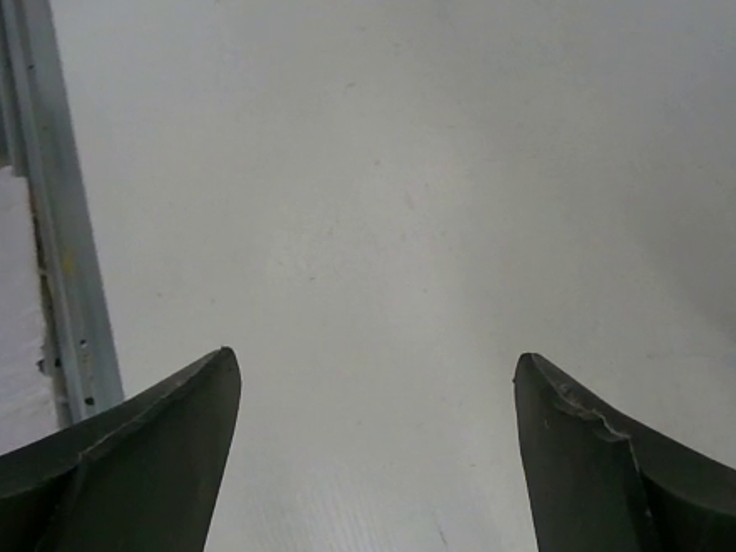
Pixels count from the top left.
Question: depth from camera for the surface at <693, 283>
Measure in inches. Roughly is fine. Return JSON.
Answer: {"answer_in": 14}

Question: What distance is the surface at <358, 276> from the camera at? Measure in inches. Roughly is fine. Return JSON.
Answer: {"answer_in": 16}

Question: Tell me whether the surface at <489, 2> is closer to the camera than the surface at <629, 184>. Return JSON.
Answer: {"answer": false}

